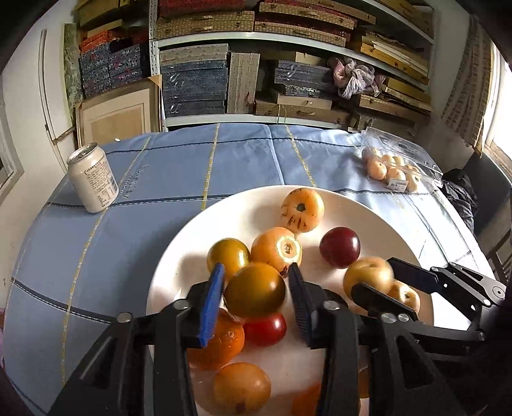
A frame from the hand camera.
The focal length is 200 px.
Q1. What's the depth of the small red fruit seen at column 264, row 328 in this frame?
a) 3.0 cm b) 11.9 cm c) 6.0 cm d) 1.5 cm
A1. b)

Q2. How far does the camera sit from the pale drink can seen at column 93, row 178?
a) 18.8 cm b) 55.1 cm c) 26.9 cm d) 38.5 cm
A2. a)

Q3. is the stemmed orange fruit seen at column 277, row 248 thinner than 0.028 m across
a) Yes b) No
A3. b)

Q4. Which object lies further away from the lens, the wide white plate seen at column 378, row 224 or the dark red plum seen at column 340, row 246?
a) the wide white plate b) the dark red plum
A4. a)

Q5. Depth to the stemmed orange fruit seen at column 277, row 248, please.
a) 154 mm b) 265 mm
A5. a)

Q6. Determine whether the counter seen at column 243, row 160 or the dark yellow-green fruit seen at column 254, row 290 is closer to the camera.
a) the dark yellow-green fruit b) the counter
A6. a)

